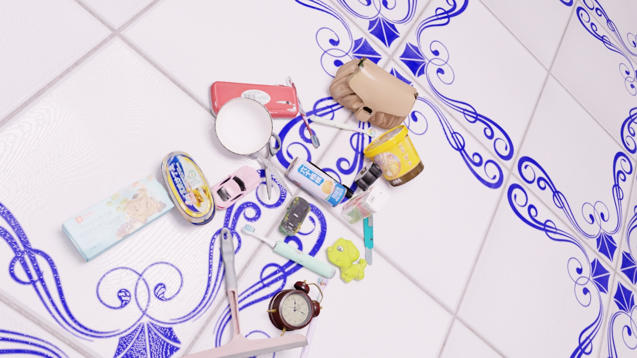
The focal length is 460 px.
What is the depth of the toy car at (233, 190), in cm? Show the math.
Endpoints: (214, 200), (257, 172)
Physical span ≈ 10.6 cm
Apparent span = √((257 − 214)² + (200 − 172)²) = 51 px
Depth = focal length × physical span ÷ apparent span = 460 × 10.6 ÷ 51 = 95.6 cm
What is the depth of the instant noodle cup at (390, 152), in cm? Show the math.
Endpoints: (381, 134), (409, 180)
Physical span ≈ 13.1 cm
Apparent span = √((409 − 381)² + (180 − 134)²) = 54 px
Depth = focal length × physical span ÷ apparent span = 460 × 13.1 ÷ 54 = 111.6 cm
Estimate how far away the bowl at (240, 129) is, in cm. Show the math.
Endpoints: (243, 97), (243, 155)
Physical span ≈ 12.0 cm
Apparent span = 155 − 97 = 58 px
Depth = focal length × physical span ÷ apparent span = 460 × 12.0 ÷ 58 = 95.2 cm
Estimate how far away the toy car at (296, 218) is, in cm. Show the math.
Endpoints: (304, 199), (284, 234)
Physical span ≈ 8.8 cm
Apparent span = √((304 − 284)² + (234 − 199)²) = 40 px
Depth = focal length × physical span ÷ apparent span = 460 × 8.8 ÷ 40 = 101.2 cm
